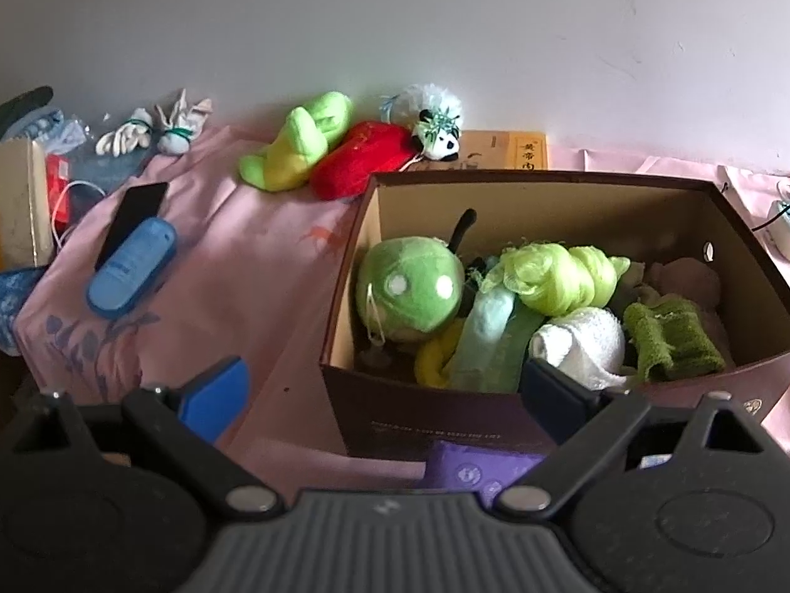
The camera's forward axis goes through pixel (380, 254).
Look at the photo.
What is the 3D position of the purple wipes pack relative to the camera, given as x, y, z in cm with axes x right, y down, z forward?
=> 3.5, 12.0, 23.5
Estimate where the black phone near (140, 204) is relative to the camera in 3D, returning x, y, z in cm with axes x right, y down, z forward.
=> -35.7, -6.4, 59.6
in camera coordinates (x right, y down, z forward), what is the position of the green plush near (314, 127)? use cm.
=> -9.8, -15.6, 58.0
